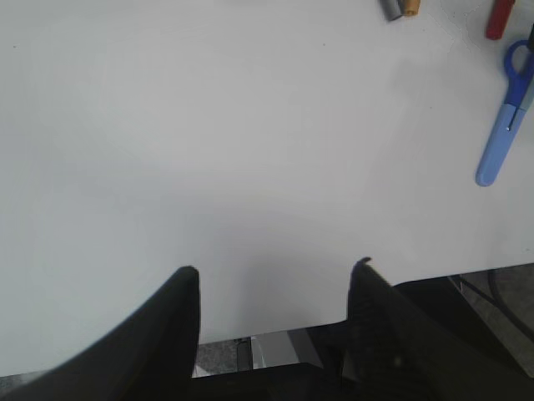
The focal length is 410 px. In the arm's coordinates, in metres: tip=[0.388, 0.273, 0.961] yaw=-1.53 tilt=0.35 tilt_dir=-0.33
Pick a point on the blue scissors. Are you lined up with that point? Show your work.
Blue scissors: pixel (520, 96)
Where the gripper would land: (237, 216)
Offset right in the picture ≈ 0.231 m
Offset up in the picture ≈ 0.099 m
Picture right, in the arm's axes = (cos(yaw), sin(yaw)) = (cos(-1.53), sin(-1.53)) = (0.041, -0.999)
Picture up, in the arm's axes = (-sin(yaw), cos(yaw)) = (0.999, 0.041)
Move = offset right · picture right + offset up · picture up = 0.231 · (0.041, -0.999) + 0.099 · (0.999, 0.041) = (0.108, -0.227) m
New position = tip + move = (0.388, 0.273) + (0.108, -0.227) = (0.496, 0.046) m
Length of the move = √(0.108² + (-0.227)²) = 0.251 m
Lined up (within 0.02 m)? 0.251 ≥ 0.02, so no
